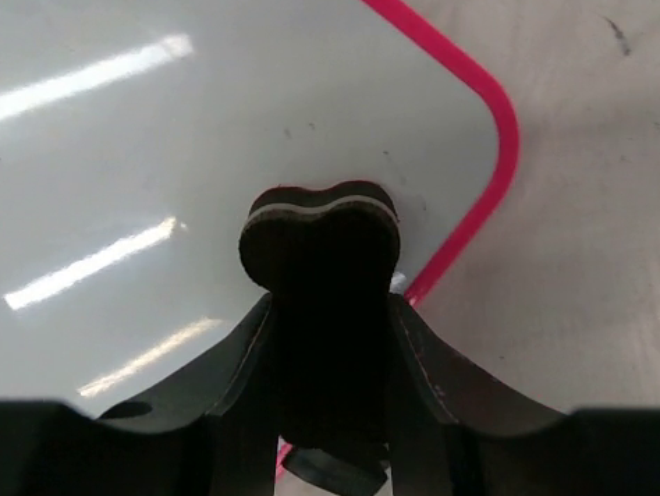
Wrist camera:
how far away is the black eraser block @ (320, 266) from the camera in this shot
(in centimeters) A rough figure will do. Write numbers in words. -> thirteen centimetres
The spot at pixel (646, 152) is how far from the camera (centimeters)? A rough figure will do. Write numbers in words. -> sixteen centimetres
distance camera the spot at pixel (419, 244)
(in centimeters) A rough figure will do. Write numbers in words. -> seventeen centimetres
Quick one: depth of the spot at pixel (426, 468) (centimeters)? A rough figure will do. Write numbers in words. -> seven centimetres
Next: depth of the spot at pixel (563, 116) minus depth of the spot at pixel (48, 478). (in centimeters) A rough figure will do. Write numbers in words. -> thirteen centimetres
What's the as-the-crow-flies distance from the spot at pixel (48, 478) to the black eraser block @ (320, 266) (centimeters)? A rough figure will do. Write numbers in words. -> ten centimetres
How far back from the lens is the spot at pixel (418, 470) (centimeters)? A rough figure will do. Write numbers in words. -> eight centimetres
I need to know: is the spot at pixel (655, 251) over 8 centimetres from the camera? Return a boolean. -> true
